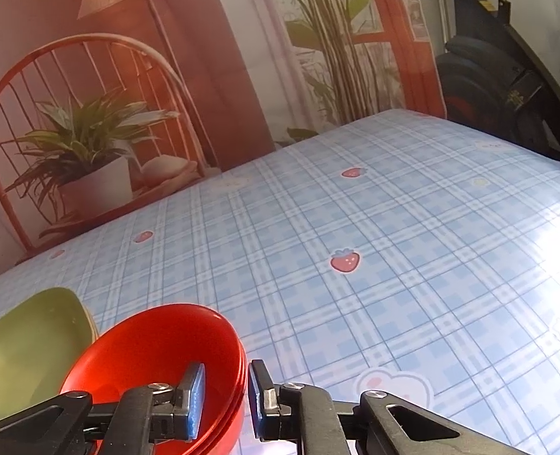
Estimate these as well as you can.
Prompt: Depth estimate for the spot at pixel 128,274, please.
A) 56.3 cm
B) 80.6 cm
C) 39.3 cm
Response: C

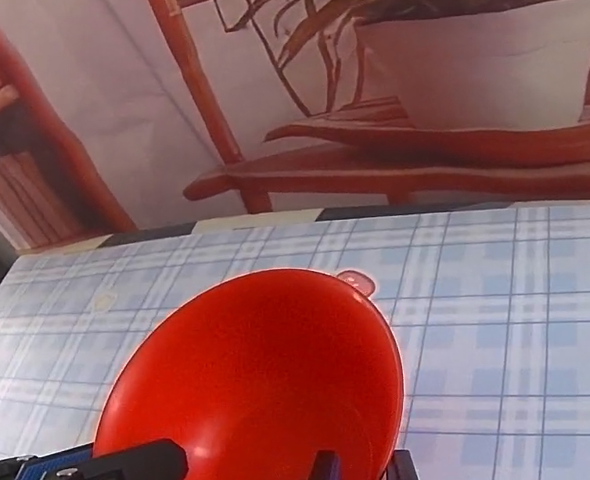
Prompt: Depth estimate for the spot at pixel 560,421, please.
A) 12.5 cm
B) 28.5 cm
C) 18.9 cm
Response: C

